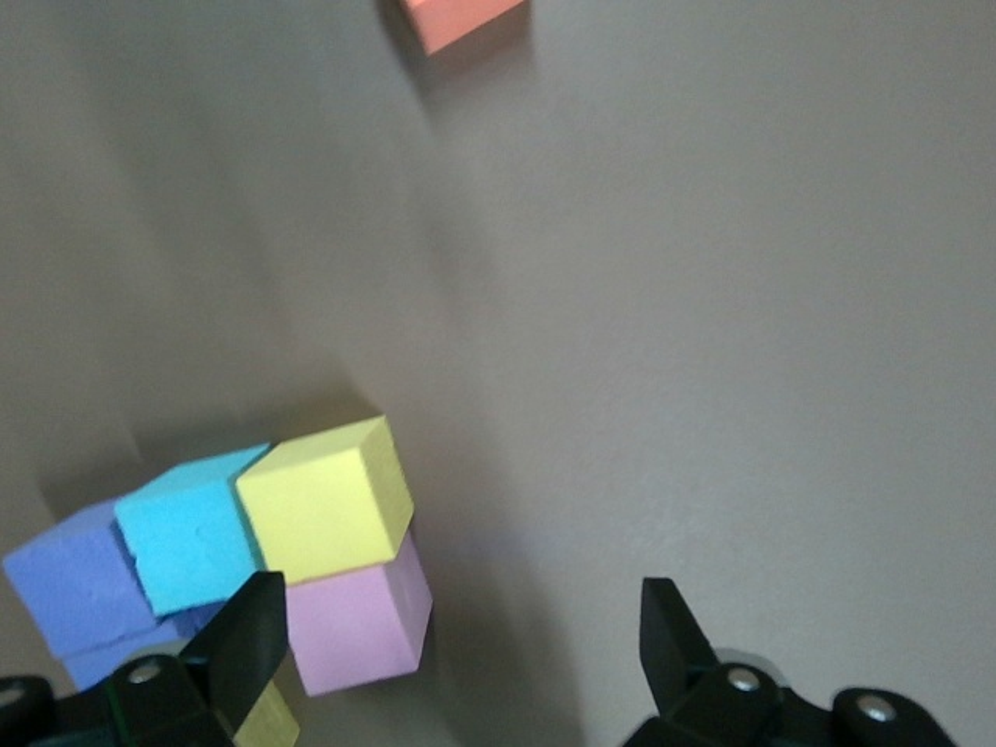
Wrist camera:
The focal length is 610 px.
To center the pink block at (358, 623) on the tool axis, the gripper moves 6.1 centimetres to the left and 6.9 centimetres down.
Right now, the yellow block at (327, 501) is 14.5 centimetres from the gripper tips.
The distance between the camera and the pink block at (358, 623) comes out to 29.7 centimetres.
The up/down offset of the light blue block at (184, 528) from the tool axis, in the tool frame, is 2.1 centimetres down.
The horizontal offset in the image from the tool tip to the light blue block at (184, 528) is 14.5 centimetres to the left.
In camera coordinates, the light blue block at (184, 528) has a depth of 29.2 centimetres.
